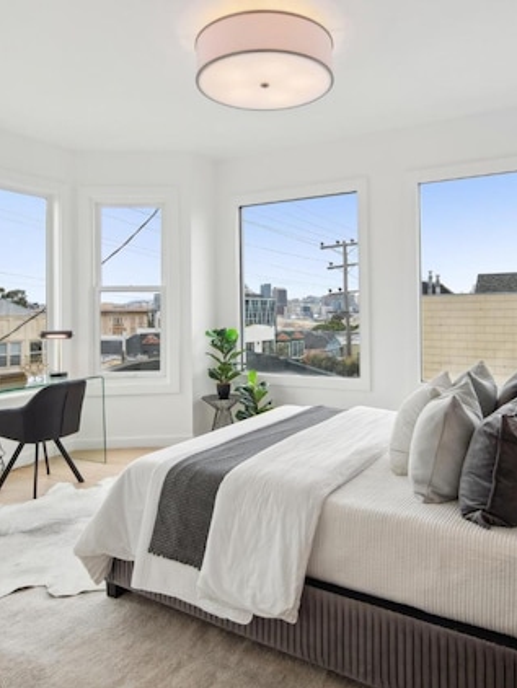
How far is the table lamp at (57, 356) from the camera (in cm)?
436.3
